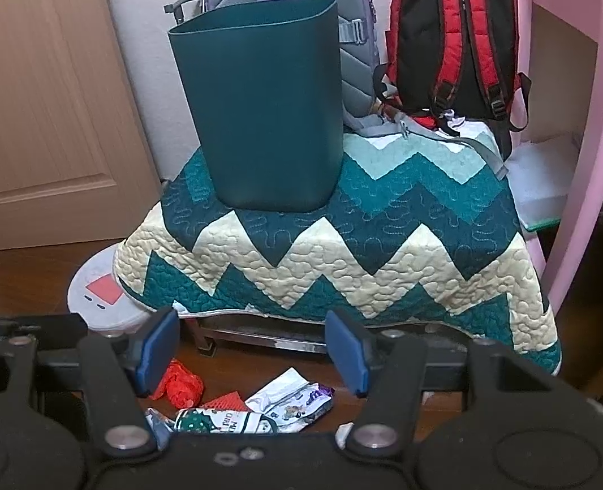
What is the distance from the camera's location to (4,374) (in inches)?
2.82

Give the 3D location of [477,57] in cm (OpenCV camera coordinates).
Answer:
(35.3, -35.5, 71.9)

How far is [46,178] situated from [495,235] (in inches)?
47.07

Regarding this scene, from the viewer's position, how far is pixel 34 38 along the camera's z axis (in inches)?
32.33

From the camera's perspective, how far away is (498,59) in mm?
713

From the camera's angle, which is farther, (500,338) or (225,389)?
(225,389)

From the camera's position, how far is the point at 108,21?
836mm

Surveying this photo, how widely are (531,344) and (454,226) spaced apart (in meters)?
0.24

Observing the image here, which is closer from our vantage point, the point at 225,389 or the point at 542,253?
the point at 542,253

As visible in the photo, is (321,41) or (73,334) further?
(321,41)

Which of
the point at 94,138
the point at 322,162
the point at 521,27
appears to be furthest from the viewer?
the point at 94,138

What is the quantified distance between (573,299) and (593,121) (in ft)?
2.03

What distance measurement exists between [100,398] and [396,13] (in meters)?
0.86

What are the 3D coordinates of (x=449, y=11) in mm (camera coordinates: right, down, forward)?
(302, -446, 699)

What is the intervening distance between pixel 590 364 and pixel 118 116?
129.8cm

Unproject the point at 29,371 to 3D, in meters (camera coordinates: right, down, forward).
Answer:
(-0.053, 0.026, 0.069)

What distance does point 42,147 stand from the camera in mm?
1034

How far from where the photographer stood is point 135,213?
1.21 meters

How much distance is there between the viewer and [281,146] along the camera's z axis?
22.32 inches

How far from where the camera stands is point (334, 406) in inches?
31.15

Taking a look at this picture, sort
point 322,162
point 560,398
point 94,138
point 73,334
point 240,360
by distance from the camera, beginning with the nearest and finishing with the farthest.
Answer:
point 560,398 < point 73,334 < point 322,162 < point 240,360 < point 94,138

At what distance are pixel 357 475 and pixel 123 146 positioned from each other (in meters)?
1.15

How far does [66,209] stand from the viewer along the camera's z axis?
1175 mm
